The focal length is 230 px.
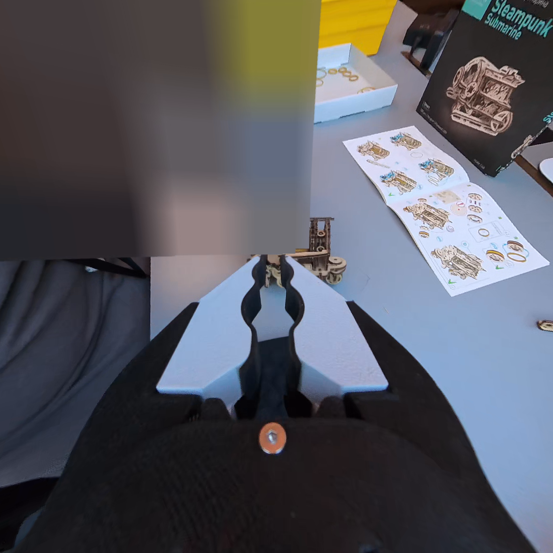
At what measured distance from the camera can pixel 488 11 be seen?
29.9cm

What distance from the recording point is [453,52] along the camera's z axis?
35.3cm

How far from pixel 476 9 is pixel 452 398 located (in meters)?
0.49

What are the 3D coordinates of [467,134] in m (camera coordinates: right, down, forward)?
(0.305, -0.226, 0.370)

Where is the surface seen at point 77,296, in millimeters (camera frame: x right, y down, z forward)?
(-209, 21, 244)

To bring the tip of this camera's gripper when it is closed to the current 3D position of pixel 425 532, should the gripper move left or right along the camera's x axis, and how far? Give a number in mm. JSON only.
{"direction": "right", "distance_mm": 26}

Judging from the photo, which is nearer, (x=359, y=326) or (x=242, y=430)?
(x=242, y=430)

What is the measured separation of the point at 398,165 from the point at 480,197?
4.88 inches

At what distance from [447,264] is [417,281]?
49 mm

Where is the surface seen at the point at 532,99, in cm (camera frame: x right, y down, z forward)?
(31.6, -21.9, 28.7)

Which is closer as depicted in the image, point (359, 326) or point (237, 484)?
point (237, 484)

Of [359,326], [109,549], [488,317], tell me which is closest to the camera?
[109,549]

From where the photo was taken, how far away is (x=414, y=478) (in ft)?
0.15

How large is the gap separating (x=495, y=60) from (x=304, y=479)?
19.98 inches

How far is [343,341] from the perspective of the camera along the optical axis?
78 mm

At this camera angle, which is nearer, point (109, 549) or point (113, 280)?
point (109, 549)

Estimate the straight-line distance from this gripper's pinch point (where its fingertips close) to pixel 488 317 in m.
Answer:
0.27

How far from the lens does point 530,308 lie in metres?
0.27

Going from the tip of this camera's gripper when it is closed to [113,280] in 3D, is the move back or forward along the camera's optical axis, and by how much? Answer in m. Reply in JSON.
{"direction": "forward", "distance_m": 0.142}

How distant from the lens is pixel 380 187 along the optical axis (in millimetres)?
351

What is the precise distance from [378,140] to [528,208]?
0.800 ft

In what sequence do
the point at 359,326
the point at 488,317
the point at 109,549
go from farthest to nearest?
the point at 488,317
the point at 359,326
the point at 109,549

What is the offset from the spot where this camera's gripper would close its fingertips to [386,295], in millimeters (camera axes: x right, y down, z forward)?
(135, 36, 127)

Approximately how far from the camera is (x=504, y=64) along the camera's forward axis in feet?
0.99

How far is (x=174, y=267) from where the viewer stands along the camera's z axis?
0.30 metres

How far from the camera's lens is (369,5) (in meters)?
0.46

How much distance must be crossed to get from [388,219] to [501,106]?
210mm
